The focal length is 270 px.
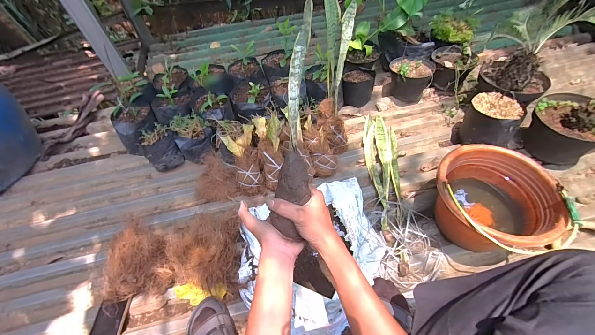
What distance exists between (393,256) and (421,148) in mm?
457

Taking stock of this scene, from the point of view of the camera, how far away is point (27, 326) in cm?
71.2

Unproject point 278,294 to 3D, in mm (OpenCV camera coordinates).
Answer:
(-28, 187, 398)

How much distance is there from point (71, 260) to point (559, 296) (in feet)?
3.56

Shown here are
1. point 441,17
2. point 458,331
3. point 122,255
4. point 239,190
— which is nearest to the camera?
point 458,331

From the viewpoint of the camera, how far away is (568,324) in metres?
0.27

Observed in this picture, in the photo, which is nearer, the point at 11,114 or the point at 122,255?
the point at 122,255

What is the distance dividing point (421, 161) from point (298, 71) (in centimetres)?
71.0

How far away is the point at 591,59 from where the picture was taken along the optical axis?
1.29 m

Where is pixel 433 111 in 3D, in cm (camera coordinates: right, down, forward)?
(55.5, -22.8, 110.2)

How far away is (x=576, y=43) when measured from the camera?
1349 millimetres

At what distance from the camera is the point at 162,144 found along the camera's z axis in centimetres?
93.9

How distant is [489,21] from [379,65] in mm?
848

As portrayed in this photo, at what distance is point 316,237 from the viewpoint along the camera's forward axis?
16.90 inches

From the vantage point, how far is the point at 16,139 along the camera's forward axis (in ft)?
3.09

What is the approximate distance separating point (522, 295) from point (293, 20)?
5.522ft

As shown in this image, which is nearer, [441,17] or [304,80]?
[304,80]

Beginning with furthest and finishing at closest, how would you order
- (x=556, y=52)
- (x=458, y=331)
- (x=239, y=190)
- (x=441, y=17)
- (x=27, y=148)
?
(x=556, y=52) → (x=441, y=17) → (x=27, y=148) → (x=239, y=190) → (x=458, y=331)

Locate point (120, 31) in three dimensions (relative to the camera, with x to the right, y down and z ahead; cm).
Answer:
(-97.2, -74.6, 148.2)

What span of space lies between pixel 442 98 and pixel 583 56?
83.2 centimetres

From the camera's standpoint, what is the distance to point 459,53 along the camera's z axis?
1135 millimetres

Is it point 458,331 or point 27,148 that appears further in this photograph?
point 27,148

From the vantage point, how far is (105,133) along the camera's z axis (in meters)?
1.14
